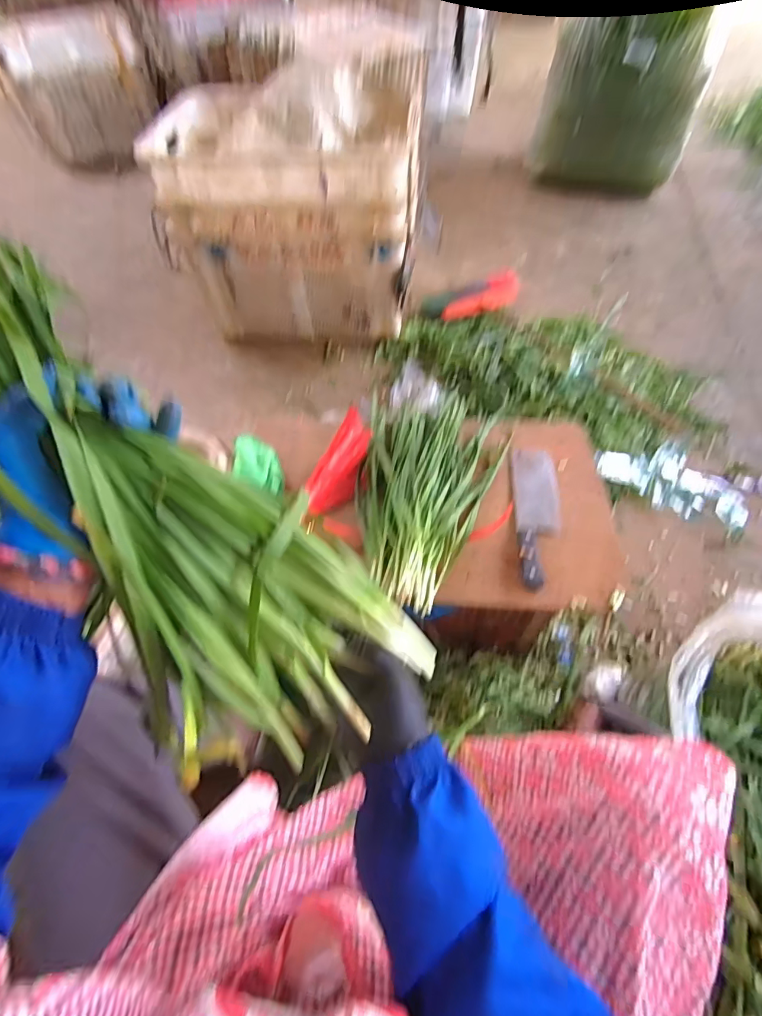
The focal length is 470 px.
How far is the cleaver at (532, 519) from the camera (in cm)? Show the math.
Opposite edges: (526, 449), (538, 591)
Real size ≈ 22.3 cm
Size in the image = √((538 - 526)² + (591 - 449)²) = 143 px
Distance from the camera = focal length × real size / size in the image = 470 × 22.3 / 143 = 73.3 cm
